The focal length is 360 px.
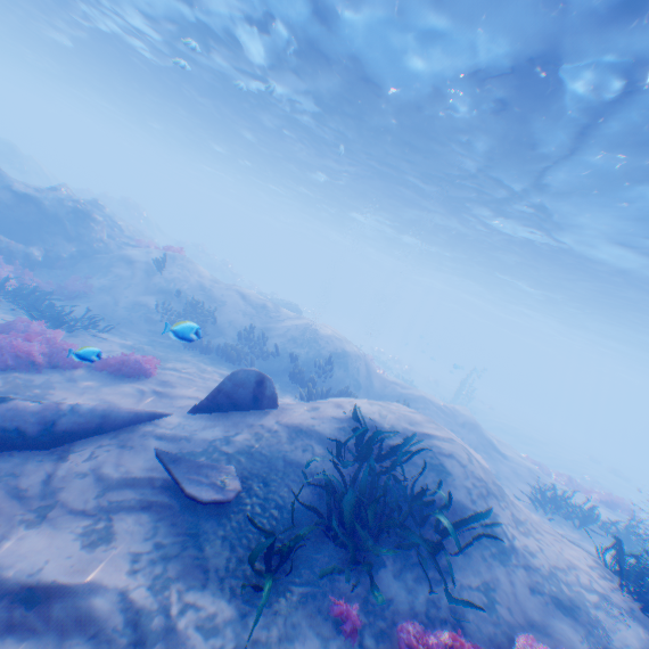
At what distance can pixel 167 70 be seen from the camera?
21.0 meters

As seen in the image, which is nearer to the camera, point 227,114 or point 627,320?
point 227,114

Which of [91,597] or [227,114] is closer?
[91,597]

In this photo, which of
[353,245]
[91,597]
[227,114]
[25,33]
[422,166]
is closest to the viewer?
[91,597]

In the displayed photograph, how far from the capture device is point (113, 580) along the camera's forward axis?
4.12 m

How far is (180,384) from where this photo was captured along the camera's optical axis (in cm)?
928

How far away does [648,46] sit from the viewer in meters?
7.88

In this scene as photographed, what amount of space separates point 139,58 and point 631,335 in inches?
1780

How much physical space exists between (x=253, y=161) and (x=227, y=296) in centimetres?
2144

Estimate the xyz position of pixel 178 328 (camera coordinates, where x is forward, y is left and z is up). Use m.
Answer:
(7.48, 3.05, -0.07)

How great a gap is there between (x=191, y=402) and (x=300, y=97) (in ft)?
51.7

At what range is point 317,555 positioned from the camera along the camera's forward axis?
5147mm

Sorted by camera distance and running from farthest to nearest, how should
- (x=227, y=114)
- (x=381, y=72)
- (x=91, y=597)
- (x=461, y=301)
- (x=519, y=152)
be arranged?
(x=461, y=301)
(x=227, y=114)
(x=519, y=152)
(x=381, y=72)
(x=91, y=597)

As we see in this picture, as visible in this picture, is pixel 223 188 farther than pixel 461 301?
No

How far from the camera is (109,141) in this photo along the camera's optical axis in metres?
72.9

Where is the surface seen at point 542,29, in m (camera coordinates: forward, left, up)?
(8.50, -5.10, 6.95)

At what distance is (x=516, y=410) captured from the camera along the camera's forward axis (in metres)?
55.4

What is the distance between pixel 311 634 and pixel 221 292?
51.5ft

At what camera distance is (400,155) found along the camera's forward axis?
18.6 metres

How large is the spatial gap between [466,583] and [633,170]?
1356 cm

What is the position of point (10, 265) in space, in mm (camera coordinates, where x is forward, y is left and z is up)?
(13485, 12026, 2266)

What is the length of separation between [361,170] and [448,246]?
13.1 metres

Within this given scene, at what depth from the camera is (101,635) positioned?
12.0 ft
